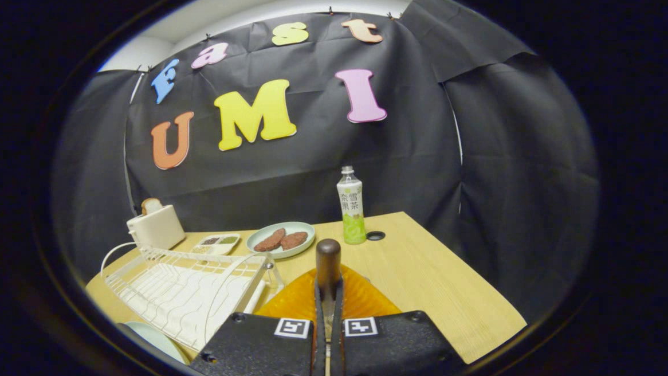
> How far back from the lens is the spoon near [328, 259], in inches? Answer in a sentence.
The spoon near [328, 259] has a depth from the camera of 3.8 in.
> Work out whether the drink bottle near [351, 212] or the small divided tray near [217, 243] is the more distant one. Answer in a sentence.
Measured from the camera, the farther of the drink bottle near [351, 212] and the small divided tray near [217, 243] is the small divided tray.
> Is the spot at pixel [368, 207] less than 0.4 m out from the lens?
no
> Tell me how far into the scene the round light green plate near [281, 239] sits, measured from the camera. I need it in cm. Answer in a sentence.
The round light green plate near [281, 239] lies at roughly 49.8 cm from the camera.
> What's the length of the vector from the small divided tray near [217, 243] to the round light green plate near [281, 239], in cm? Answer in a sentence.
The distance of the small divided tray near [217, 243] from the round light green plate near [281, 239] is about 23.6 cm.
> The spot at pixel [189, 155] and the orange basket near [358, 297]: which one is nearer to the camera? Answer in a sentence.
In this photo, of the spot at pixel [189, 155] and the orange basket near [358, 297], the one closer to the camera is the orange basket near [358, 297].
